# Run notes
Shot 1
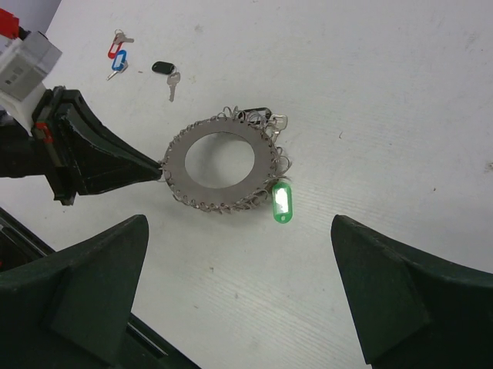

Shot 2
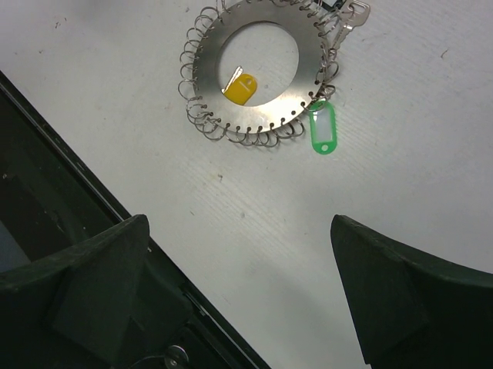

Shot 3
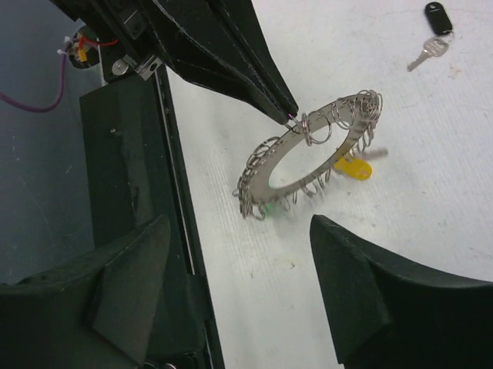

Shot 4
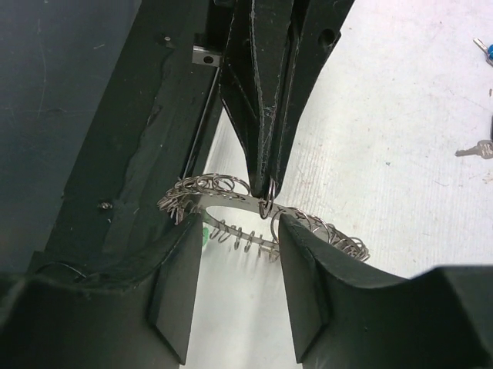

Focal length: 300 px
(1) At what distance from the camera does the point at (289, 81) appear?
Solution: 14.0 cm
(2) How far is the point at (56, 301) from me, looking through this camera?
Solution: 3.9 cm
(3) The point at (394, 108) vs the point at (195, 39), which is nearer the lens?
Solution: The point at (195, 39)
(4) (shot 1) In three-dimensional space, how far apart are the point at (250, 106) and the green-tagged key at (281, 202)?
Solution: 14.4 cm
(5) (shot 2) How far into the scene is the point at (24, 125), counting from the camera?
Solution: 41.6 cm
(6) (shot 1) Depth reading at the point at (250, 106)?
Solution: 41.5 cm
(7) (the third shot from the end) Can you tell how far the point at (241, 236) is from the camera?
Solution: 30.3 cm
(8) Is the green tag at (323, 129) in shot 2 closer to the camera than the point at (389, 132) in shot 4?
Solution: Yep
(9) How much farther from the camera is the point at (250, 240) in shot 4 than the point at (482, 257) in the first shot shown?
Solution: 8.8 cm
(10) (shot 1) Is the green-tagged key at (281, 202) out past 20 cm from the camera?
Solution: Yep
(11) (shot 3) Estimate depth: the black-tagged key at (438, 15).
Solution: 36.2 cm
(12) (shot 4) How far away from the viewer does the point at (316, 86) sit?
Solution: 40.7 cm
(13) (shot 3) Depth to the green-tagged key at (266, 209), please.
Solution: 37.3 cm
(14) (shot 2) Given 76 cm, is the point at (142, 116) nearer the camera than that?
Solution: Yep
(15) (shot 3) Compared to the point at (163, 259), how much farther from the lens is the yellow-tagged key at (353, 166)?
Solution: 21.3 cm
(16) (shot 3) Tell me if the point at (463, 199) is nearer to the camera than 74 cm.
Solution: Yep
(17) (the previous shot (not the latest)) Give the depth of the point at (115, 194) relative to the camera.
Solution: 43.7 cm
